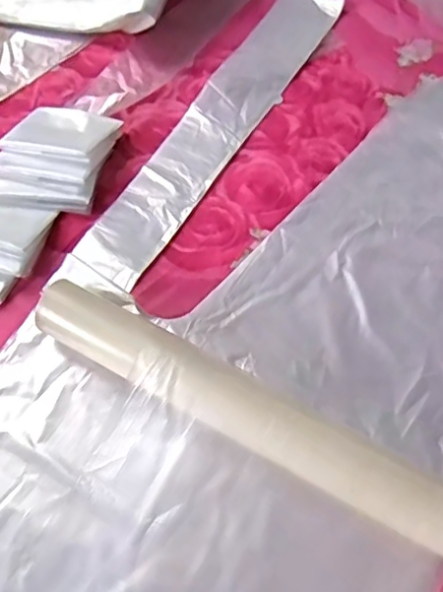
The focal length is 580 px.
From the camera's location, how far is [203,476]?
334 millimetres

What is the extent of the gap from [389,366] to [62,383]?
0.218 m

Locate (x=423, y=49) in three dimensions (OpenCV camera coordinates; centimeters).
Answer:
(17.9, -21.6, 54.1)

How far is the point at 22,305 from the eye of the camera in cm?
41.1

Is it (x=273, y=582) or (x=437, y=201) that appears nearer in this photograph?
(x=273, y=582)

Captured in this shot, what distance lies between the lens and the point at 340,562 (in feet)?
1.009

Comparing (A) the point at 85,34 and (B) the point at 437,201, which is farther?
(A) the point at 85,34

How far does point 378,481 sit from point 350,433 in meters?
0.030

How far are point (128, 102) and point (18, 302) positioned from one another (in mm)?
207

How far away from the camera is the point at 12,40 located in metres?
0.563

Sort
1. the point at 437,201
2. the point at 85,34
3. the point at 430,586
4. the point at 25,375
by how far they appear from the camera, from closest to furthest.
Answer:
the point at 430,586, the point at 25,375, the point at 437,201, the point at 85,34

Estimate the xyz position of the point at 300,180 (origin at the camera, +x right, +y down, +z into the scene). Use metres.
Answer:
(0.062, -0.089, 0.467)

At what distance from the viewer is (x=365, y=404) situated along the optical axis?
366 millimetres

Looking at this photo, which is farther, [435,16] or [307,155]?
[435,16]

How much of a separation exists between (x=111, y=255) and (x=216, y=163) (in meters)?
0.119

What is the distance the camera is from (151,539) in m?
0.317

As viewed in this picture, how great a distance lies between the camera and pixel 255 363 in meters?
0.384

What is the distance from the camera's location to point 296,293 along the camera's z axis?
1.354 ft

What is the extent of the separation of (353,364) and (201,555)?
0.518 feet

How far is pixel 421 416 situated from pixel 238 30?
15.51 inches

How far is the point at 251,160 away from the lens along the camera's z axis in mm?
482

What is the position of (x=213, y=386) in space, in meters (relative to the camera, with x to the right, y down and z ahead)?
(-0.005, 0.055, 0.343)

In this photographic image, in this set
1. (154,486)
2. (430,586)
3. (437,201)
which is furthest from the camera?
(437,201)
